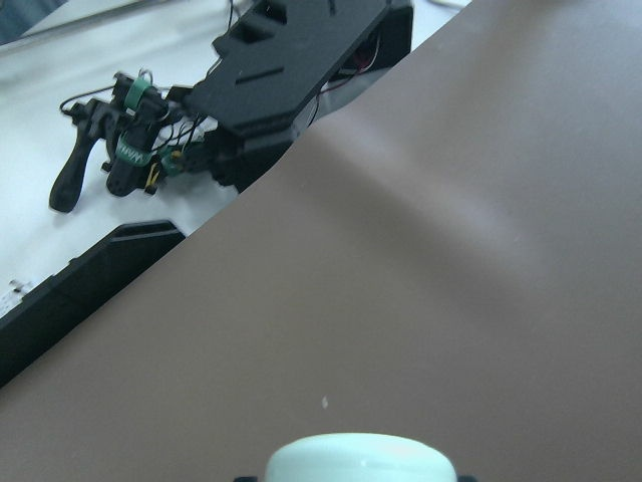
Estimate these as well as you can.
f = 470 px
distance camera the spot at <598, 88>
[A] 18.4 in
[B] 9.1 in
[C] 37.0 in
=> [A]
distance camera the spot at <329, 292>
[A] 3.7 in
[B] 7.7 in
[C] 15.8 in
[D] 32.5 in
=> [C]
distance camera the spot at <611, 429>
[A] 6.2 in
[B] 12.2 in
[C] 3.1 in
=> [B]
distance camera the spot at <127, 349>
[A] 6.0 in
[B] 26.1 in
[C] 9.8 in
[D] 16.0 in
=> [D]
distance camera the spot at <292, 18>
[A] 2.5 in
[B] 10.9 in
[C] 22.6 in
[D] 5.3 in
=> [C]
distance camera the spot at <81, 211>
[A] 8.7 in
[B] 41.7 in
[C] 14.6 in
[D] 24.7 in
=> [D]
